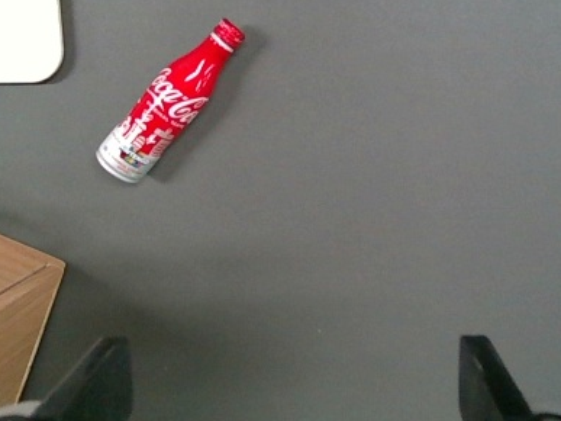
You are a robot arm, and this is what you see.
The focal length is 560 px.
(1) which way would the bottle have to go, left or right, to be in the middle of the frame horizontally?
Solution: right
(2) Looking at this image, is the bottle too wide for a gripper whose fingers open to 0.02 m? Reply YES or NO.
Solution: YES
